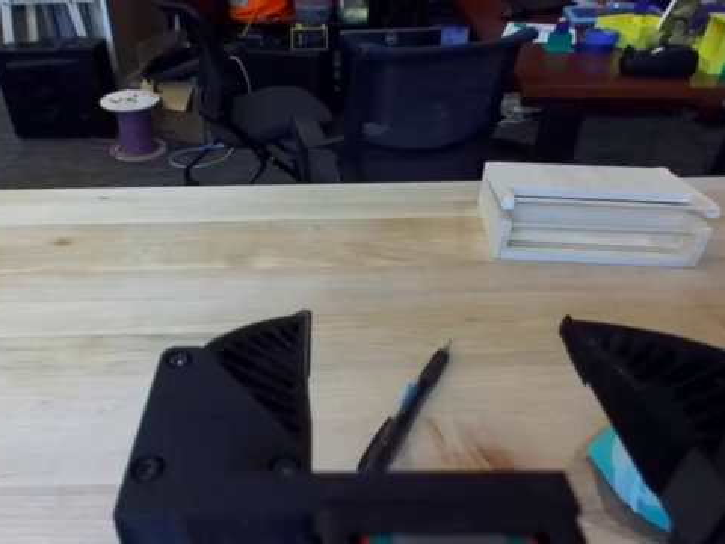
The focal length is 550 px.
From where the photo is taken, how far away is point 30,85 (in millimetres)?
2875

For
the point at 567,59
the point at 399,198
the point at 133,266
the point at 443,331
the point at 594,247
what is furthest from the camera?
the point at 567,59

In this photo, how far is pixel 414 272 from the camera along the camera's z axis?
481 mm

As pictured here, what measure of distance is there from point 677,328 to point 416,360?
20.4cm

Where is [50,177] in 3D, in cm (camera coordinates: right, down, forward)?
(-155.2, -47.1, 262.3)

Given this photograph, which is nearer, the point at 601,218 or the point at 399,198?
the point at 601,218

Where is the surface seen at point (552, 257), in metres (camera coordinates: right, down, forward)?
(0.166, -0.013, 0.503)

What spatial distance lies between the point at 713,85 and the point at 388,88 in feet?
3.093

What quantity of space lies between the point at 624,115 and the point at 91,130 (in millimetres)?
2975

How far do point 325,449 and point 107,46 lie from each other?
326.5cm

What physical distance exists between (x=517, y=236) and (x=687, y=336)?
158mm

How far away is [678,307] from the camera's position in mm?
459

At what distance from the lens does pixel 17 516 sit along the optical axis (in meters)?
0.295

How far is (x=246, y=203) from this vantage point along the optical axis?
0.564m

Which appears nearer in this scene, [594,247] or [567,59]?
[594,247]

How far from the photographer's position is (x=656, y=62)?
5.211 feet

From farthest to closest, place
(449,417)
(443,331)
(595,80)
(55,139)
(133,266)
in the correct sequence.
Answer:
(55,139) → (595,80) → (133,266) → (443,331) → (449,417)

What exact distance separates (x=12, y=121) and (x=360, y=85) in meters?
2.656

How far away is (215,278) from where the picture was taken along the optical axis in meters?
0.467

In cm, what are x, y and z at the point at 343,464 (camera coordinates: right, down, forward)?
(-1.2, 11.7, 33.4)

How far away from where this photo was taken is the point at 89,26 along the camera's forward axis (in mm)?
3035

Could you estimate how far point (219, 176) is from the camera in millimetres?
2490

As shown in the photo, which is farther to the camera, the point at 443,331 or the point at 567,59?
the point at 567,59
